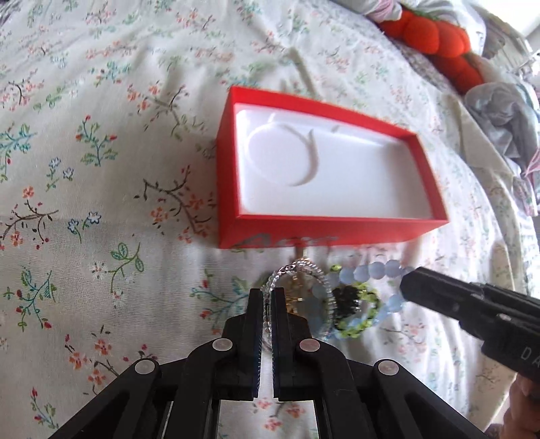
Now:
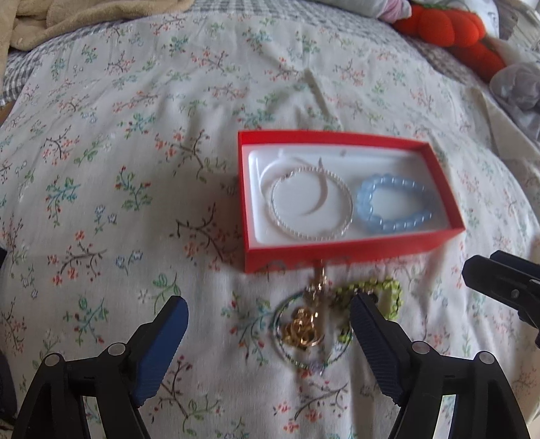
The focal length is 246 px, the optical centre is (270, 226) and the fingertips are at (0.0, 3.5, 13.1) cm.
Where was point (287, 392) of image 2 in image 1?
[267, 385]
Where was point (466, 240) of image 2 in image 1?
[437, 235]
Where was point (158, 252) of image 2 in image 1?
[120, 216]
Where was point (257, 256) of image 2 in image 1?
[242, 224]
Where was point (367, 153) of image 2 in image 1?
[357, 133]
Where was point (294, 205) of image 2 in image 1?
[282, 174]
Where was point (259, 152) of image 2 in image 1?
[250, 112]
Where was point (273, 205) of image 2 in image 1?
[260, 170]
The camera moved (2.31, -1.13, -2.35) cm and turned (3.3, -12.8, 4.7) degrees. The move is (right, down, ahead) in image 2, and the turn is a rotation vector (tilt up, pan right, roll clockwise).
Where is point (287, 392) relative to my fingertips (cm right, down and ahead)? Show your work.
Match in image 1: (267, 385)
Lens distortion: large, but it mostly cancels out here
Without the rotation = (267, 385) rotated by (-3.3, 12.8, -4.7) degrees = (339, 408)
Disparity in x = 339 - 287 = 52 px
Pixels from centre = 339 - 270 = 69 px
Depth = (focal length * move right - pixels from centre * move ahead) / disparity = (246 * 2.31 - 69 * (-2.35)) / 52 = (568.26 - (-162.15)) / 52 = 730.41 / 52 = 14.0 cm
Right of the camera: about 1.2 cm
Down from the camera: about 11.3 cm
From the fingertips = (right, down, depth) - fingertips = (1.2, 11.3, 14.0) - (0.0, 3.5, 13.1) = (1.2, 7.8, 0.9) cm
Is that point where the fingertips would close? no
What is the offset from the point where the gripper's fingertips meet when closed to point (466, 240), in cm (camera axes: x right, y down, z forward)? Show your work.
Match in image 1: (437, 235)
Lens distortion: too large to triangulate
Estimated depth: about 21.2 cm
Right of the camera: about 22.1 cm
Down from the camera: about 1.5 cm
From the fingertips = (right, down, depth) - fingertips = (22.1, 1.5, 21.2) - (0.0, 3.5, 13.1) = (22.1, -2.0, 8.1) cm
Is that point where the fingertips would close? no
